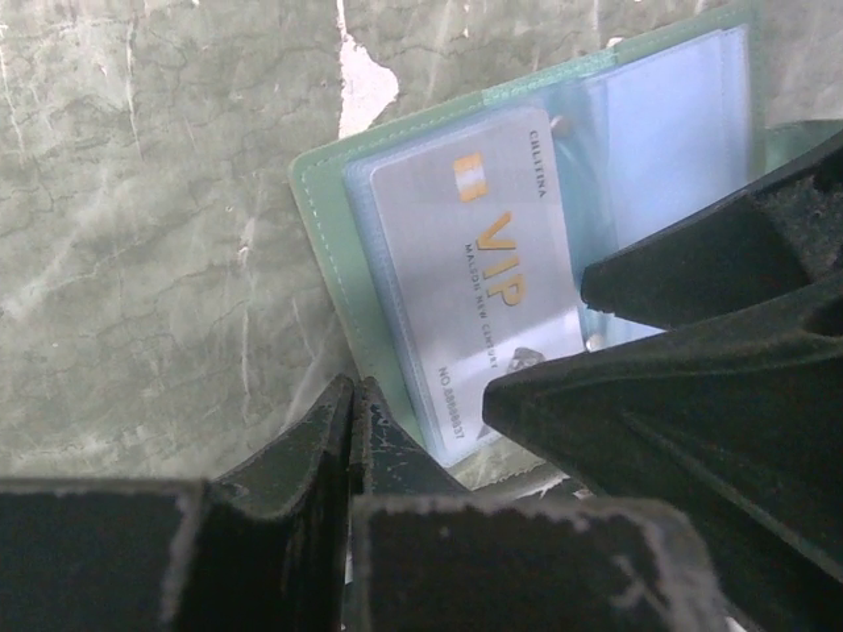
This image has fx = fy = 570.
how much to nudge the hand left or right for the pale grey VIP card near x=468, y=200
(Unit: inches) Roughly is fine. Digits only. Count right as positive.
1
Checking: how far is the pale grey VIP card from my camera right now in inches? Roughly is fine. Digits only.
6
